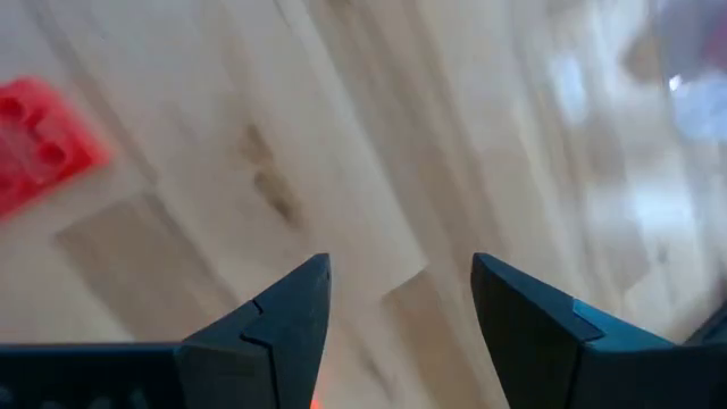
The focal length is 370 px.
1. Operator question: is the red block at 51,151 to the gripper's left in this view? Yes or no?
yes
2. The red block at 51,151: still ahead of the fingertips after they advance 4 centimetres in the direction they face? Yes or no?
no
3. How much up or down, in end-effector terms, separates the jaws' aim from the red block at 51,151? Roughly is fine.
3 centimetres up
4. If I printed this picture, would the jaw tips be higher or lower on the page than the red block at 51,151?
lower
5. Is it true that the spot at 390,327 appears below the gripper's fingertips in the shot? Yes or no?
yes
